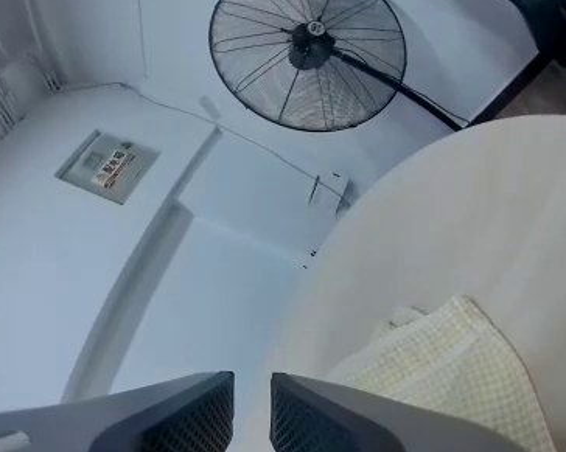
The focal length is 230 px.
What's the camera's distance to the spot at pixel (165, 182) (m)? Number only.
1.22
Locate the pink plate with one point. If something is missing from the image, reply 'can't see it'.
can't see it
